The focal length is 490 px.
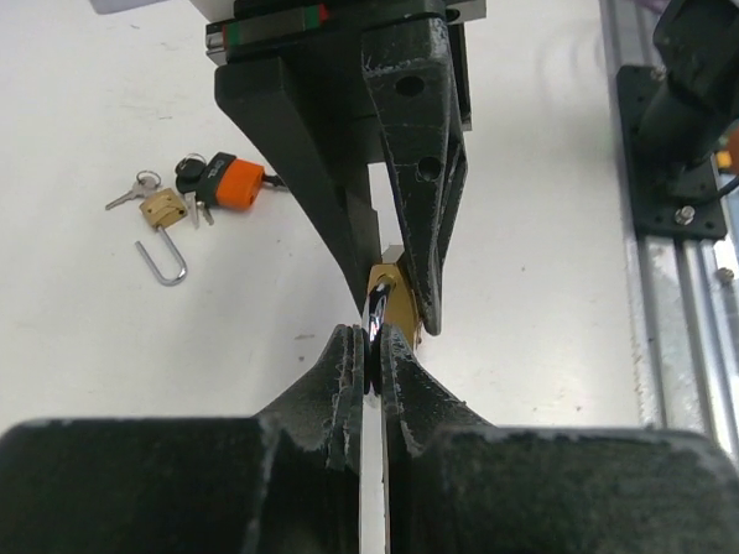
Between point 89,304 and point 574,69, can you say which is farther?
point 574,69

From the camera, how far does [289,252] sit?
383 mm

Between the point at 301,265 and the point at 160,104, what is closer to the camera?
the point at 301,265

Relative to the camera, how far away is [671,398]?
1.063ft

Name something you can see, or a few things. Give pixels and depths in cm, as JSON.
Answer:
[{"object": "silver key", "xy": [129, 196], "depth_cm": 41.0}, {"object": "orange fob", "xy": [240, 182], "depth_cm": 39.1}]

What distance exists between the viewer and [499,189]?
408 millimetres

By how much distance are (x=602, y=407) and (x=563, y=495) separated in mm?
331

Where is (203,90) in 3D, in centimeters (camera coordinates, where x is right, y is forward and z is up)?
(-16.2, 47.2, 18.1)

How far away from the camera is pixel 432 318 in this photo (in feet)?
0.640

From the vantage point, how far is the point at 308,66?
0.137 meters

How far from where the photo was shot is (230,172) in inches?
15.50

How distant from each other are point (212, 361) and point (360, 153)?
21.2 centimetres

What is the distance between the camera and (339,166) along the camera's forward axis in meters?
0.169

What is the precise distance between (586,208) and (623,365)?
13.5 centimetres

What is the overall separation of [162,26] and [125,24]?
4.2 cm

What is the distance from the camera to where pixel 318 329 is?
1.153 ft

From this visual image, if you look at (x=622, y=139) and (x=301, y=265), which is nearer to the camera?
(x=301, y=265)

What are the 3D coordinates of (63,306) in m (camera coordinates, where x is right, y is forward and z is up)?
(-0.230, 0.364, -0.022)
